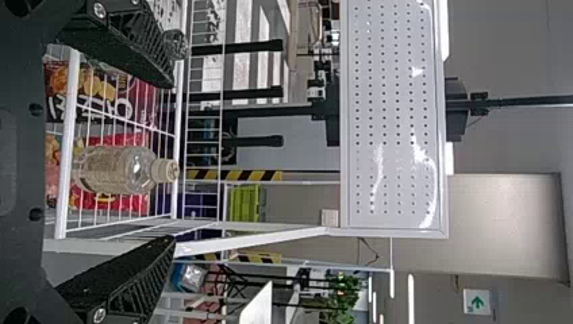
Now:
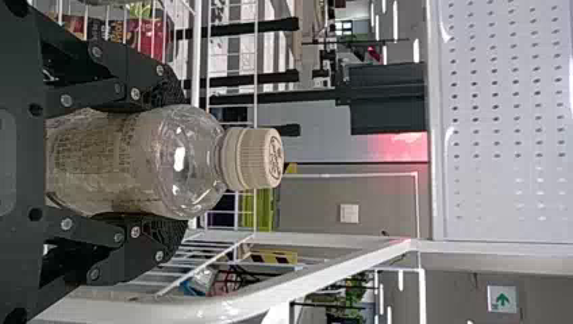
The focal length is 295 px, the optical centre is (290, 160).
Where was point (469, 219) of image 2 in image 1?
[364, 212]
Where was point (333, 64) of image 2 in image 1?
[328, 74]
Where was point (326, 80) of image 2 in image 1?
[321, 89]
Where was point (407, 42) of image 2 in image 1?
hidden
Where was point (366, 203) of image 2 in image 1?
hidden
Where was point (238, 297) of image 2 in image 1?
[189, 242]
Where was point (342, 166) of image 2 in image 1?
[324, 174]
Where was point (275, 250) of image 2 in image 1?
[260, 251]
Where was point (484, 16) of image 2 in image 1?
[378, 71]
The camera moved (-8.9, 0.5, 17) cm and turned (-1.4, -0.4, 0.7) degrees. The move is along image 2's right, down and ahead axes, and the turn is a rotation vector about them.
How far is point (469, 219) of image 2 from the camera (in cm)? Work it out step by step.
Match in image 1: (364, 212)
Lens distortion: small
Corrected for the turn = (364, 212) rotated by (1.4, 0.4, -0.7) degrees = (366, 204)
Shift in x = 366 - 469 = -103 px
Pixels from centre = 366 - 290 = 76 px
Depth = (focal length * move right - pixels from centre * move ahead) / shift = (295 * (-8.9) - 76 * 17) / (-103) = (-2625.5 - 1292) / (-103) = -3917.5 / (-103) = 38.0 cm
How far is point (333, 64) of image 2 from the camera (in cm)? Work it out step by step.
Match in image 1: (328, 74)
Lens distortion: small
Corrected for the turn = (328, 74) rotated by (1.4, 0.4, -0.7) degrees = (329, 66)
Shift in x = 329 - 333 = -4 px, too small to triangulate
Estimated depth: about 858.1 cm
